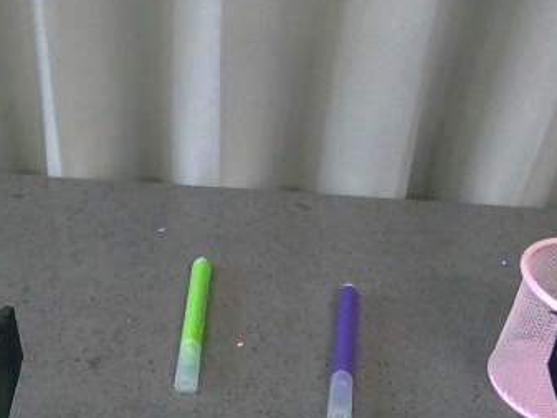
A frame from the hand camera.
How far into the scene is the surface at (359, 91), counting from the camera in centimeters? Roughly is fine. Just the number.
63
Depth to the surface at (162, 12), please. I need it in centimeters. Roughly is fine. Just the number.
60
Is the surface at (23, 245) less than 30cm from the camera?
No.
